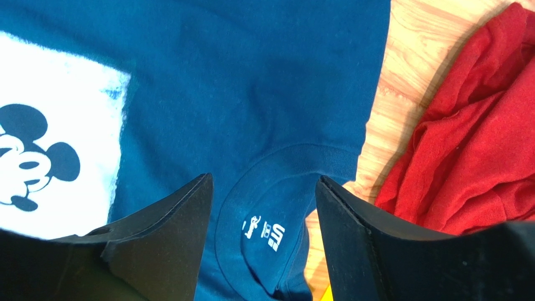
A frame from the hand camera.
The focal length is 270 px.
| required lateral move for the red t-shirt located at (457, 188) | right |
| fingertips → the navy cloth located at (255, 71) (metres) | 0.08 |
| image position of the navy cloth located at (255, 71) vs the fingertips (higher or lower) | higher |
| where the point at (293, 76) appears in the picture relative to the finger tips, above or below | above |
